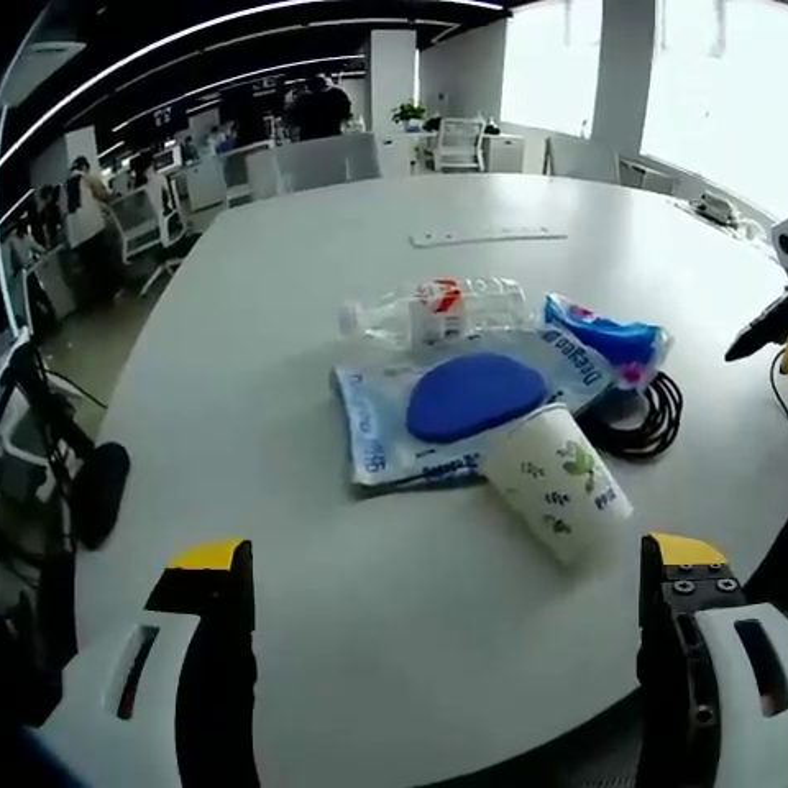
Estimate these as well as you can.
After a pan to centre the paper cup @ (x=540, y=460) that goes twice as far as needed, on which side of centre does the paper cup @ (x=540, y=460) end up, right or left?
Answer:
Left.
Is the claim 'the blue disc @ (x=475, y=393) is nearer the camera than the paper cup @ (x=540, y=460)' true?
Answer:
No.
